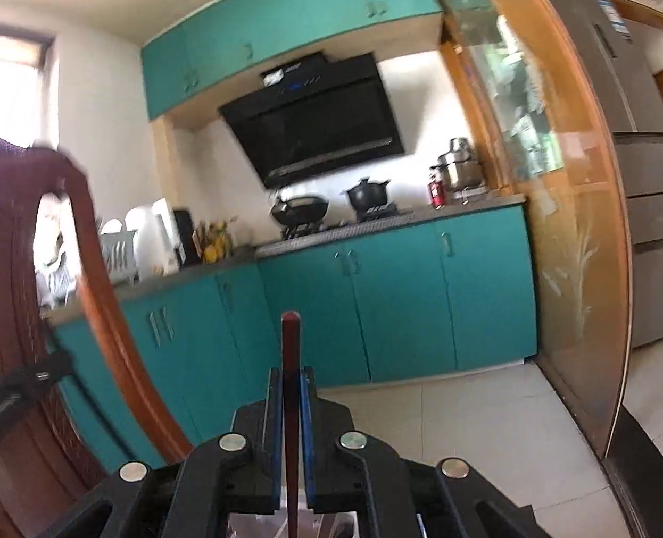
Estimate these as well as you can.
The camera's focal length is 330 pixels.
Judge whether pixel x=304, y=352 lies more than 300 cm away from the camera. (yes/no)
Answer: No
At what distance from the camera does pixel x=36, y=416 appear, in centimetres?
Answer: 17 cm
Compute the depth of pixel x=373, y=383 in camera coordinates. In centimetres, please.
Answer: 150 cm
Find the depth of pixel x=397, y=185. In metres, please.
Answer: 1.78 m
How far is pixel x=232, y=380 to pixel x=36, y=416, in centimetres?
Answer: 101 cm
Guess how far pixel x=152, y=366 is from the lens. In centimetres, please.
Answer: 78 cm
